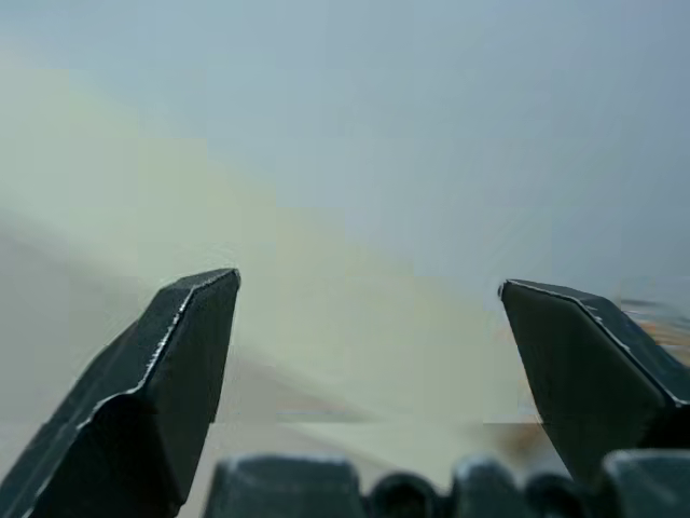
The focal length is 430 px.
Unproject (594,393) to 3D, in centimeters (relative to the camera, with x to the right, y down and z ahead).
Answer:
(4.2, 2.2, 6.9)

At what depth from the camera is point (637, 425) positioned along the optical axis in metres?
0.06

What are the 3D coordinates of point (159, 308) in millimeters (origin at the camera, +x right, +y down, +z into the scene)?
(-30, 8, 71)

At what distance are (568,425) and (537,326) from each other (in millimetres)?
20

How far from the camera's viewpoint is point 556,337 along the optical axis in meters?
0.08

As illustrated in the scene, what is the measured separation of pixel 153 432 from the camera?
6.0cm

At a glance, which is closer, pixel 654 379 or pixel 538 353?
pixel 654 379

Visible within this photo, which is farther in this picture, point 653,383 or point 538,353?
point 538,353

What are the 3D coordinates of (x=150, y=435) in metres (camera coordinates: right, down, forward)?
(-0.027, 0.025, 0.060)

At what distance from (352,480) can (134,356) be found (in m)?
0.04

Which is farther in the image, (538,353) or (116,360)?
(538,353)

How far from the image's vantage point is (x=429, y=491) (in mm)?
62

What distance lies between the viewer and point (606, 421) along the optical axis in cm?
6.7

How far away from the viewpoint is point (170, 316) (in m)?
0.07

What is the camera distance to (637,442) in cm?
6.2

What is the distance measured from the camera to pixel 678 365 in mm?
62

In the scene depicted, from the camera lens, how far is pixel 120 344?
0.06 m

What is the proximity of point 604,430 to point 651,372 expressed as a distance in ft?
0.04
